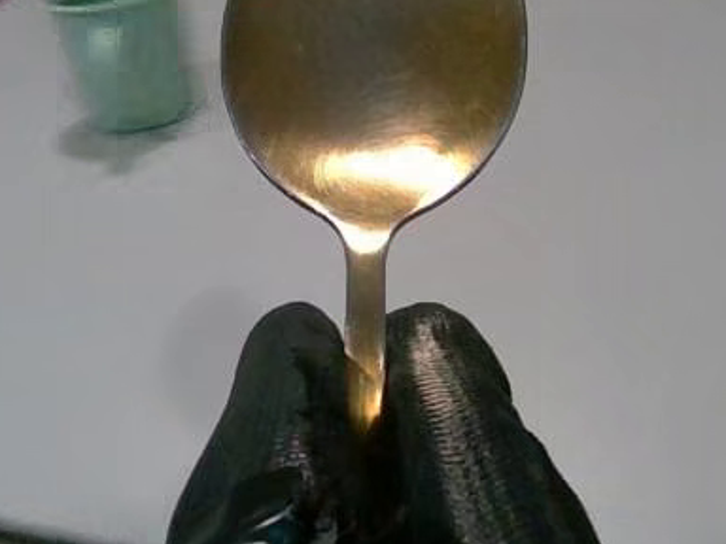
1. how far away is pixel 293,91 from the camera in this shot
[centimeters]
11.3
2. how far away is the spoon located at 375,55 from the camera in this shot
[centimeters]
11.3
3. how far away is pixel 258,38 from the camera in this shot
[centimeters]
11.3
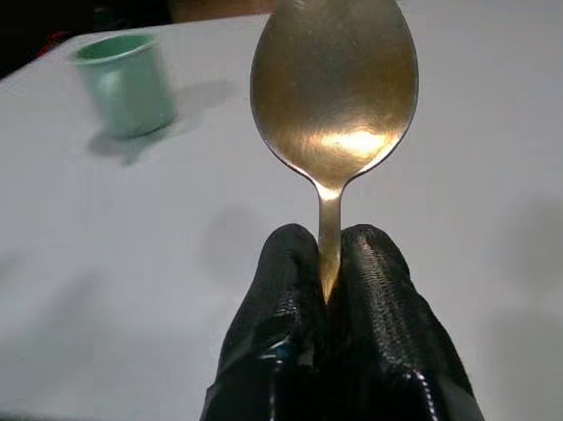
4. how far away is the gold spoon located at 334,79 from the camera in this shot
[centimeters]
11.3
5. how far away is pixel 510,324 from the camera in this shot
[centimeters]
20.0
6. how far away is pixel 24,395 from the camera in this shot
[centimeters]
21.3
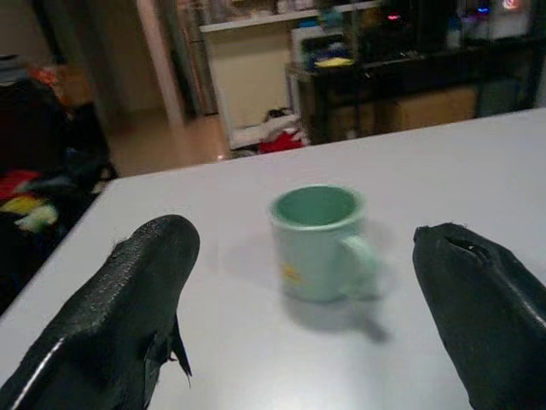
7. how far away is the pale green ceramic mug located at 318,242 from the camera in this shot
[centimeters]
27.9
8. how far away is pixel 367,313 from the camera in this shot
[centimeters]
29.0
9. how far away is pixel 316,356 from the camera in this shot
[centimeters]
26.0
